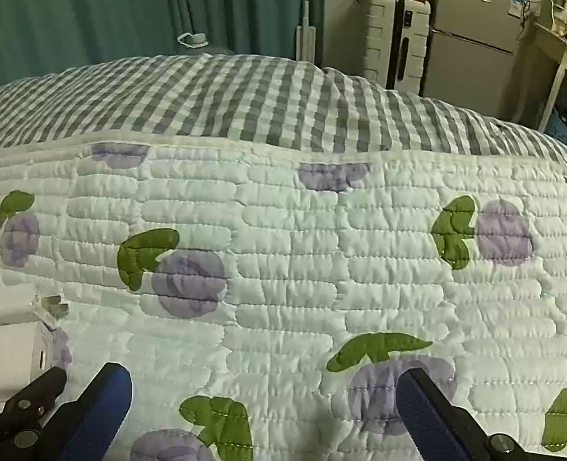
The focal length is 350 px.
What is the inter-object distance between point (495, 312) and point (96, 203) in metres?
0.248

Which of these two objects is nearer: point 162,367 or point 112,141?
point 162,367

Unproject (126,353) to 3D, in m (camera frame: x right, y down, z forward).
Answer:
(-0.091, 0.070, 0.177)

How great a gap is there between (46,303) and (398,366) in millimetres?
217

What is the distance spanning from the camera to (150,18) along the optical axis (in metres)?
1.591

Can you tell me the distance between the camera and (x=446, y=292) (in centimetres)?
17.5

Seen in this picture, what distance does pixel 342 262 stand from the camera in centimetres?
19.1

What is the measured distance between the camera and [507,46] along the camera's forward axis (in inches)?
45.59

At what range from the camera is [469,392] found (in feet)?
0.406

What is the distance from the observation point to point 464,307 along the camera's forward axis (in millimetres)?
166

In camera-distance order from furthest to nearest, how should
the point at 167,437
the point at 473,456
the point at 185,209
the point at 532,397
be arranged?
the point at 185,209
the point at 167,437
the point at 532,397
the point at 473,456

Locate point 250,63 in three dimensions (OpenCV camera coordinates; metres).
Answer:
(-0.032, -0.175, 0.328)

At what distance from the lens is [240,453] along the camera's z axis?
5.51 inches

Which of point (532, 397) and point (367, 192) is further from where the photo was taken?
point (367, 192)

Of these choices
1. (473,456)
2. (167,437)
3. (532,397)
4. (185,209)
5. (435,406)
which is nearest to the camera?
(473,456)

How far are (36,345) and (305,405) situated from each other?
16.5 centimetres

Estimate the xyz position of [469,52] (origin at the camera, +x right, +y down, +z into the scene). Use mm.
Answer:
(831, -818, 1240)

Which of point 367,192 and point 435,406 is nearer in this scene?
point 435,406

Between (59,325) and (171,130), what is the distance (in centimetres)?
16.4

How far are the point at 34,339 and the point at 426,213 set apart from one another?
250 millimetres

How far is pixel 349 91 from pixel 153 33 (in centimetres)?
186.3

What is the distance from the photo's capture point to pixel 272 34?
1834 millimetres

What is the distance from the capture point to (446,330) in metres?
0.158
